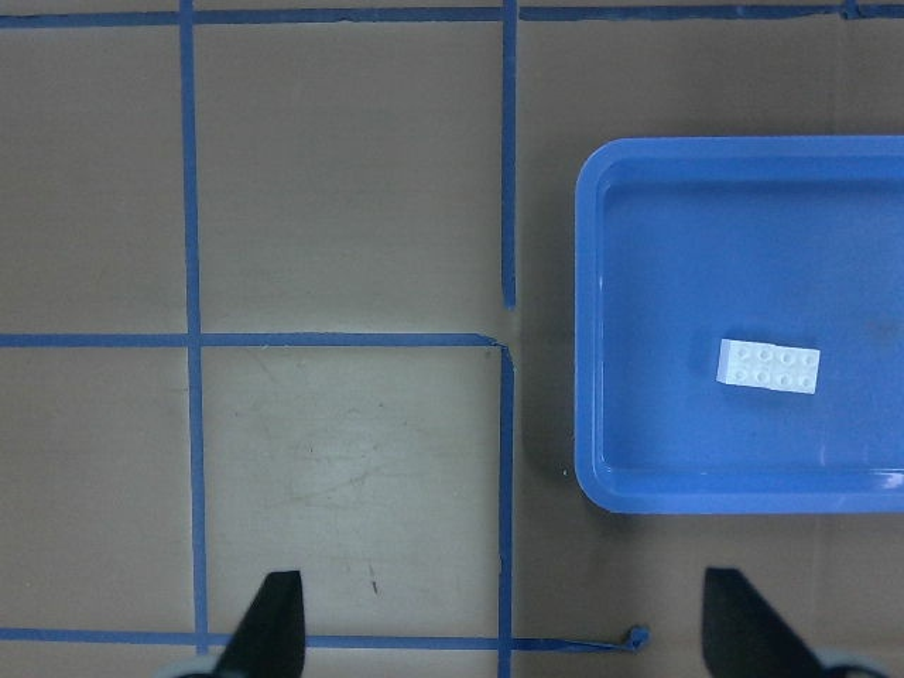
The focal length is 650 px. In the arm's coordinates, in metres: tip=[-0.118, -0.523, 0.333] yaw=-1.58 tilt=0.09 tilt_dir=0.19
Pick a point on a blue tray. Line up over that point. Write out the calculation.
Blue tray: at (749, 239)
Where the gripper would land: (483, 404)
Error right in the picture ≈ 0.199 m
Error up in the picture ≈ 0.121 m
Picture right, in the arm's axes = (cos(yaw), sin(yaw)) = (cos(-1.58), sin(-1.58)) = (-0.009, -1.000)
Picture up, in the arm's axes = (-sin(yaw), cos(yaw)) = (1.000, -0.009)
Move = error right × picture right + error up × picture up = 0.199 × (-0.009, -1.000) + 0.121 × (1.000, -0.009) = (0.119, -0.200) m
New position = tip + move = (-0.118, -0.523) + (0.119, -0.200) = (0.001, -0.723) m
Distance to move = √(0.119² + (-0.200)²) = 0.233 m
Lined up before moving (within 0.02 m)? 0.233 ≥ 0.02, so no
